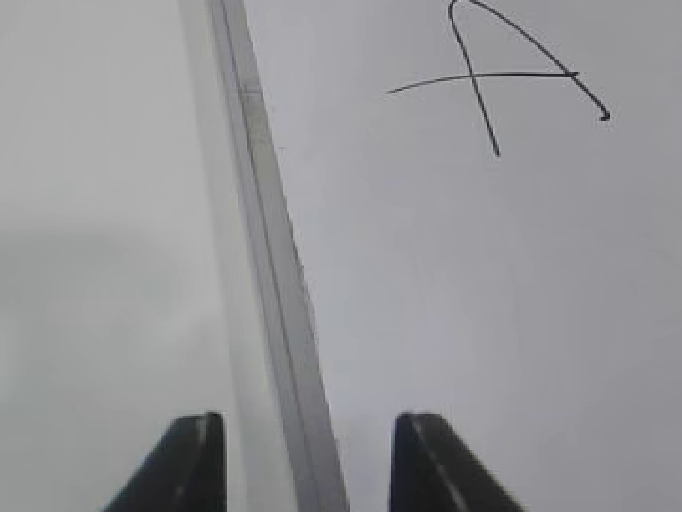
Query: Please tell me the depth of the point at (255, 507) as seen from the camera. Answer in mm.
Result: 333 mm.
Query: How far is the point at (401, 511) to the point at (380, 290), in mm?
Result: 277 mm.
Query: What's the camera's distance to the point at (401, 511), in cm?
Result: 10.8 cm.
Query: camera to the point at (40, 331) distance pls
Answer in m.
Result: 0.379 m.
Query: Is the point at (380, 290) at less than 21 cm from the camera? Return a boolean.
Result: False
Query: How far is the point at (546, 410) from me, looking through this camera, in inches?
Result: 13.8 in.
